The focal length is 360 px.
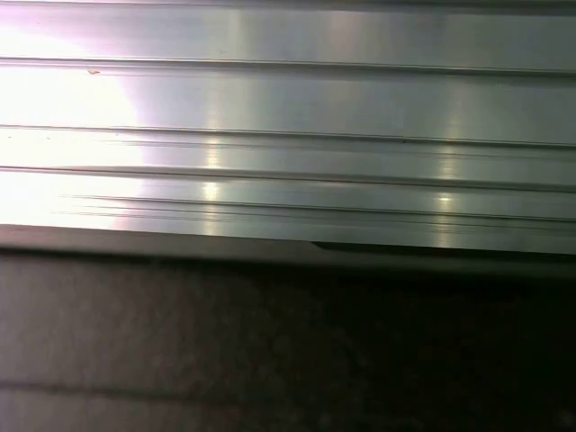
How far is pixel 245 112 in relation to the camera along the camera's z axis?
198mm

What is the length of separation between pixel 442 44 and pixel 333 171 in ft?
0.30

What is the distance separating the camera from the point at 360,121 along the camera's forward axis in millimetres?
195

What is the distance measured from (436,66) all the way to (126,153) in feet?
0.59

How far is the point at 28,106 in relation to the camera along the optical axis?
0.21 meters

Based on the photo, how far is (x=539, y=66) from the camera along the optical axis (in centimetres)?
18.7

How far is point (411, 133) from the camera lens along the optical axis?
192 mm

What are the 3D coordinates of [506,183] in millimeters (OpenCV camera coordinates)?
(123, -22, 198)

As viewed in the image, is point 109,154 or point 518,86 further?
point 109,154

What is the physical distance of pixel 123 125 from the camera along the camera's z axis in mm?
203

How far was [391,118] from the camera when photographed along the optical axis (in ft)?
0.63

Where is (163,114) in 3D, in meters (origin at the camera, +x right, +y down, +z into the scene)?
(-0.070, -0.061, 0.201)

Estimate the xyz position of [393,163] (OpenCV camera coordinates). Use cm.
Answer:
(6.0, -3.3, 19.7)

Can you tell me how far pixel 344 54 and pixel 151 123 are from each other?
114 mm

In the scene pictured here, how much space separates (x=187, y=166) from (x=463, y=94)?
0.513ft

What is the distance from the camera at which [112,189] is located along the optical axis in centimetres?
21.6

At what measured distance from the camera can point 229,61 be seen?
199mm

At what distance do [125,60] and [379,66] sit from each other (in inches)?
5.64

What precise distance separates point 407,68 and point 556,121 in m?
0.08
